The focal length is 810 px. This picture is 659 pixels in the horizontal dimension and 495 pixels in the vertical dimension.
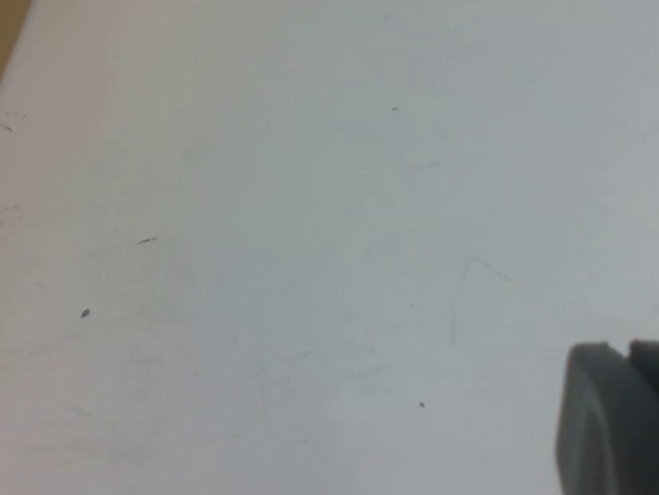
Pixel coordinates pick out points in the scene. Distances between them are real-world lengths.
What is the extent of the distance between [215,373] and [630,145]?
21.1 centimetres

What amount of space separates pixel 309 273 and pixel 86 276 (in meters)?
0.10

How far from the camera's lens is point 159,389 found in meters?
0.30

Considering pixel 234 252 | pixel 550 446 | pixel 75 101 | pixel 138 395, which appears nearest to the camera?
pixel 550 446

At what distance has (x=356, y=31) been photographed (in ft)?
1.63

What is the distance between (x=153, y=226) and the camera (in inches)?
15.03

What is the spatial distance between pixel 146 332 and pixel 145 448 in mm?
57

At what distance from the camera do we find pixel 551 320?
0.30m

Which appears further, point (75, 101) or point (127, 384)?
point (75, 101)

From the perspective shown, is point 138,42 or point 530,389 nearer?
point 530,389

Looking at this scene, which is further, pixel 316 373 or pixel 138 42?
pixel 138 42

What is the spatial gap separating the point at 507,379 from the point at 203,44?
32.7 centimetres

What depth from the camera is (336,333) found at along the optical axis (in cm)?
31.1

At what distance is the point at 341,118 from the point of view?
0.43 m

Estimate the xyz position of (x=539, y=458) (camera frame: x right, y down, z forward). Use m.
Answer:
(0.066, 0.066, 0.257)

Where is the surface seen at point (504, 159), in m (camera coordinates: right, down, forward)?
(0.081, -0.041, 0.376)

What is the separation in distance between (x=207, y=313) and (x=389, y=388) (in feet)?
0.28

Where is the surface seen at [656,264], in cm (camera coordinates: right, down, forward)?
(12.4, 0.6, 31.1)

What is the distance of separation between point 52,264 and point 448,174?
0.19 metres

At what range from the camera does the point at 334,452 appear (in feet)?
0.89

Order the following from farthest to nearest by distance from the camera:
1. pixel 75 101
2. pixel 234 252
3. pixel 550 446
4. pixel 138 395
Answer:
pixel 75 101, pixel 234 252, pixel 138 395, pixel 550 446

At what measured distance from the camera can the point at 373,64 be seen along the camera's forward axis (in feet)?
1.52

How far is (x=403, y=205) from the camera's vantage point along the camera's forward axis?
362 millimetres
